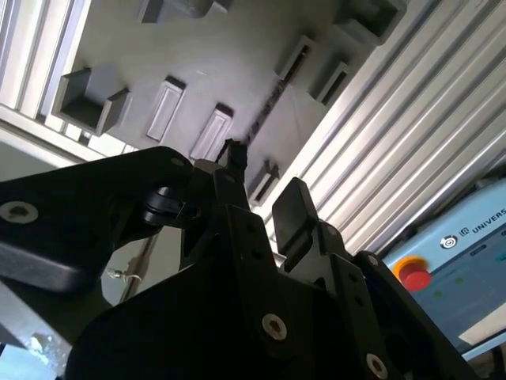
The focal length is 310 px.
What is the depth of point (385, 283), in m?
0.102
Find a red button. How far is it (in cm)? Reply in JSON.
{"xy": [415, 277], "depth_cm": 32.2}
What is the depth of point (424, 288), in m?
0.361
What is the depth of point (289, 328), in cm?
6.5
